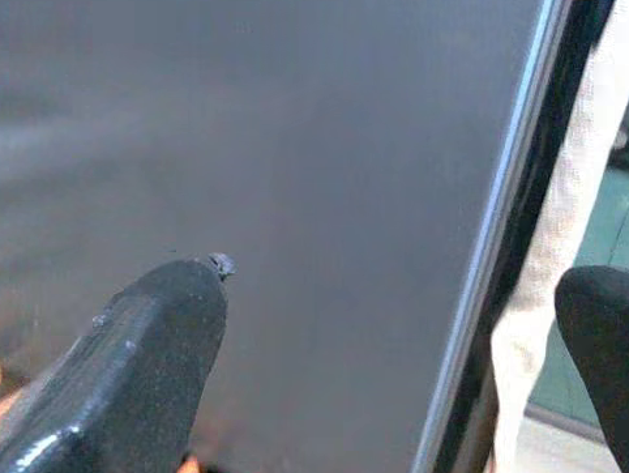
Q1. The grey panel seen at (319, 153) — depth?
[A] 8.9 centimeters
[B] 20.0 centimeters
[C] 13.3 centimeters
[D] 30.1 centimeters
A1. [D]

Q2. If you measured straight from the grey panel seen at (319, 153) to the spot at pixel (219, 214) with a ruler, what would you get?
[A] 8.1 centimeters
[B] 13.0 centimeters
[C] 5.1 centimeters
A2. [A]

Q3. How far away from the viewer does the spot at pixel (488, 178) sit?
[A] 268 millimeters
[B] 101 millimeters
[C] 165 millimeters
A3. [A]

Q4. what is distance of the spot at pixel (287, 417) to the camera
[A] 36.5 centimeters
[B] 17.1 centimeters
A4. [A]

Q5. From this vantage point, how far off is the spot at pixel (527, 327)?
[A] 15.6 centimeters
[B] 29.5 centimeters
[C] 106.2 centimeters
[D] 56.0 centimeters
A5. [B]

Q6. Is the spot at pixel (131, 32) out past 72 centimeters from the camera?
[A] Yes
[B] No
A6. [B]

